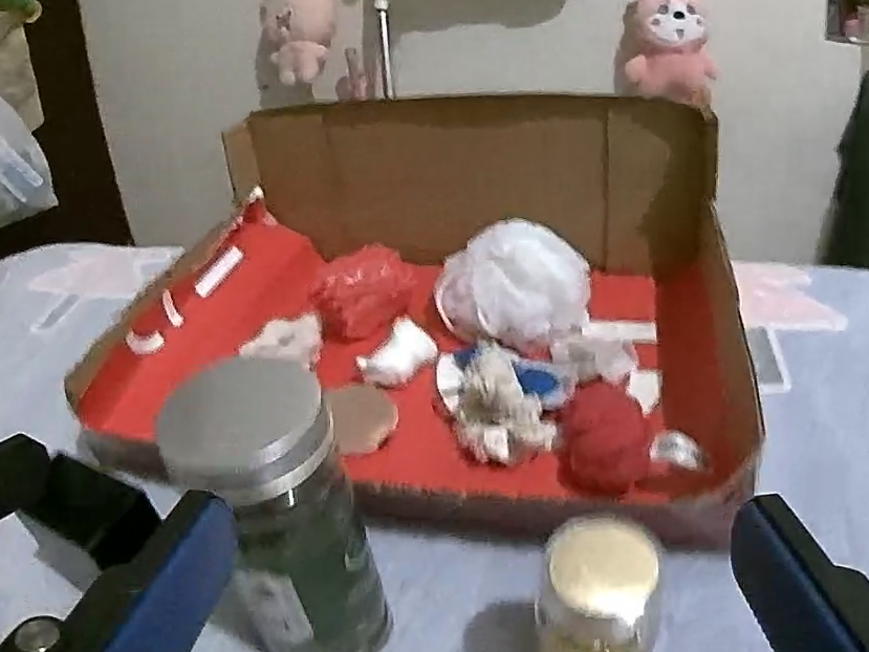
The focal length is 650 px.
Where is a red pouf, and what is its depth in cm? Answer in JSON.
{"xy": [363, 291], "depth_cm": 41.4}
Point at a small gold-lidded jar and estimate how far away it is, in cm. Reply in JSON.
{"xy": [599, 611], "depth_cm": 17.6}
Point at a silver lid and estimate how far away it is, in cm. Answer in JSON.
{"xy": [245, 413], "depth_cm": 18.8}
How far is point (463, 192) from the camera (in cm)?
48.1
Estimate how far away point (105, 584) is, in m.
0.076
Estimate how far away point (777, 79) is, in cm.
116.0
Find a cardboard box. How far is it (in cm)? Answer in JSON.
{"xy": [484, 154], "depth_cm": 46.1}
